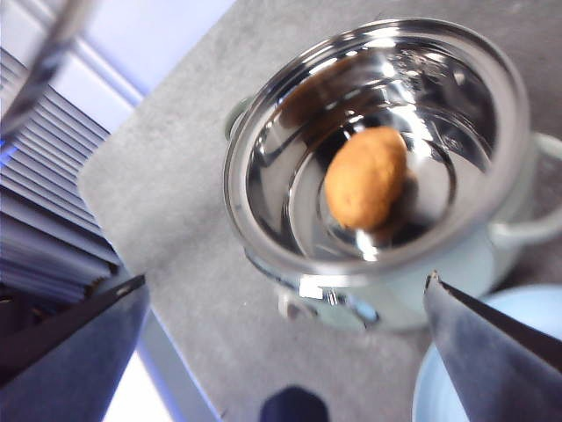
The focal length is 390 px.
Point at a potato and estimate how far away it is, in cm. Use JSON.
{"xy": [364, 176], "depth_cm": 32.2}
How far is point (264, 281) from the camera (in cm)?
44.3
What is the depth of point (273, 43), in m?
0.642
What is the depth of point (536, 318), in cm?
30.2
